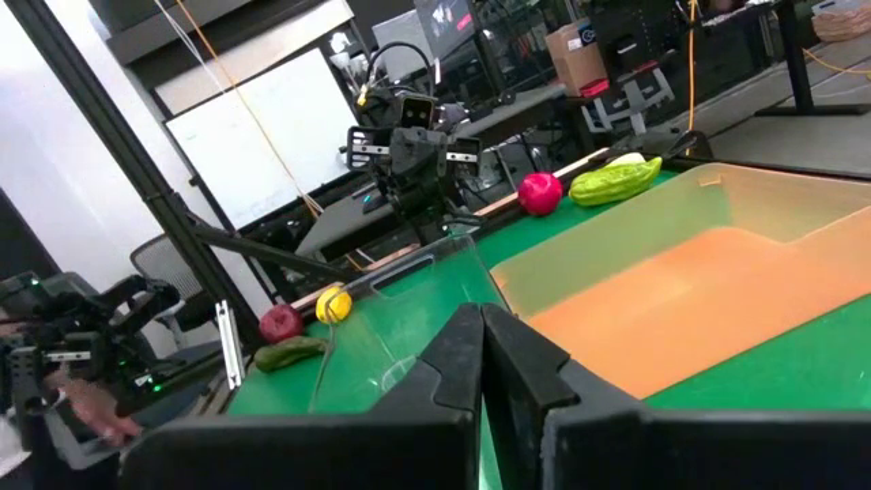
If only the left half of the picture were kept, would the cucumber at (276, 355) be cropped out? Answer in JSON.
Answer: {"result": "no"}
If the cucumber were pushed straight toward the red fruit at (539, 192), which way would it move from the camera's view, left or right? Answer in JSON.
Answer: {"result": "right"}
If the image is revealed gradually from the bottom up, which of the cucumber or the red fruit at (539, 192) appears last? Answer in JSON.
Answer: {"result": "the red fruit"}
